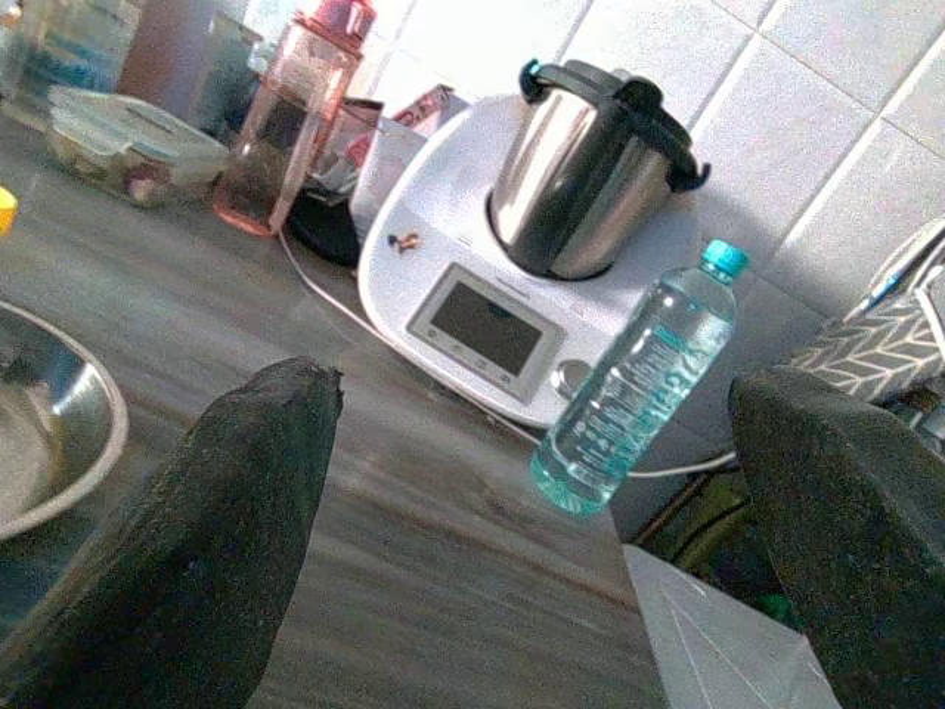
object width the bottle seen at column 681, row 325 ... 0.062 metres
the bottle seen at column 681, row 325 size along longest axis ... 0.223 metres
